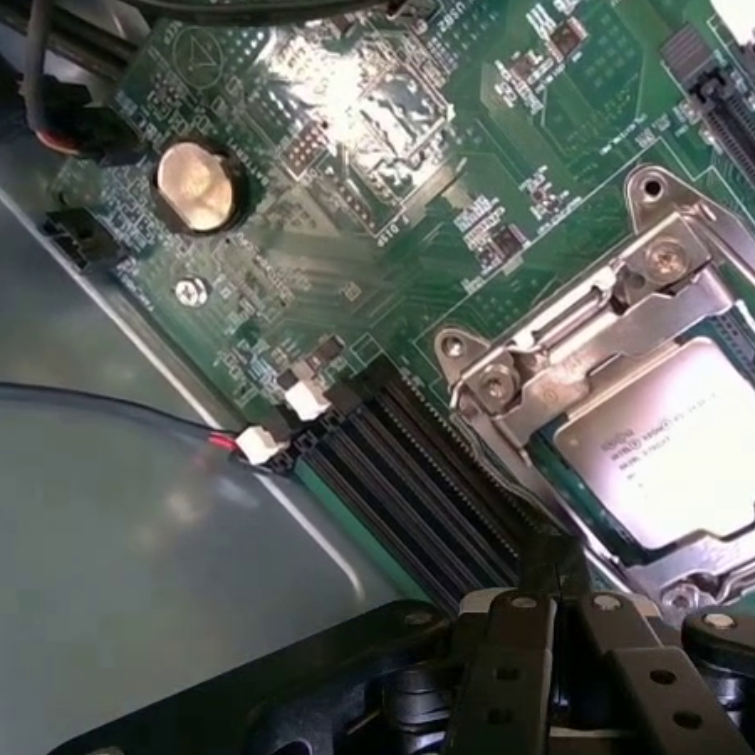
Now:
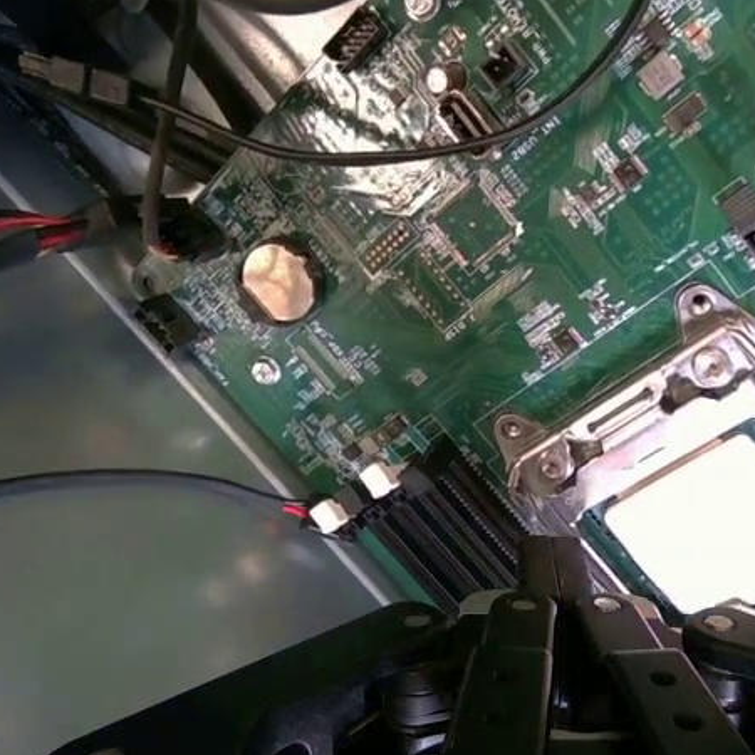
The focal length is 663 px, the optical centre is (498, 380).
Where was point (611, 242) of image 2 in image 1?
[551, 122]
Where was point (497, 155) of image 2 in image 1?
[422, 26]
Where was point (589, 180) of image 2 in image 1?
[524, 50]
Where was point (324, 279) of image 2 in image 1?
[245, 181]
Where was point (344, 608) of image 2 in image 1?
[283, 551]
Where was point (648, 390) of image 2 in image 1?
[596, 288]
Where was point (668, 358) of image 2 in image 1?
[618, 252]
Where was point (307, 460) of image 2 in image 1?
[242, 392]
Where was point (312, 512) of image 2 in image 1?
[239, 441]
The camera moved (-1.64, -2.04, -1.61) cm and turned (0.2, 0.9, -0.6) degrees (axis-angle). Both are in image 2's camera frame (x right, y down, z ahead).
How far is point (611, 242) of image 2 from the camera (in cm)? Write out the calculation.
Match in image 1: (551, 122)
Lens distortion: small
Without the rotation = (551, 122) rotated by (-0.2, -0.9, 0.6) degrees = (543, 125)
Disparity in y = 125 - 242 = -117 px
Pixels from centre = 125 - 380 = -255 px
Depth = (focal length * move down - pixels from centre * move ahead) / disparity = (663 * (-2.04) - (-255) * (-1.61)) / (-117) = (-1352.52 - 410.55) / (-117) = -1763.07 / (-117) = 15.1 cm
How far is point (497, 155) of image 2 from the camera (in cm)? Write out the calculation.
Match in image 1: (422, 26)
Lens distortion: small
Without the rotation = (422, 26) rotated by (-0.2, -0.9, 0.6) degrees = (415, 27)
Disparity in y = 27 - 155 = -128 px
Pixels from centre = 27 - 380 = -353 px
Depth = (focal length * move down - pixels from centre * move ahead) / disparity = (663 * (-2.04) - (-353) * (-1.61)) / (-128) = (-1352.52 - 568.33) / (-128) = -1920.85 / (-128) = 15.0 cm
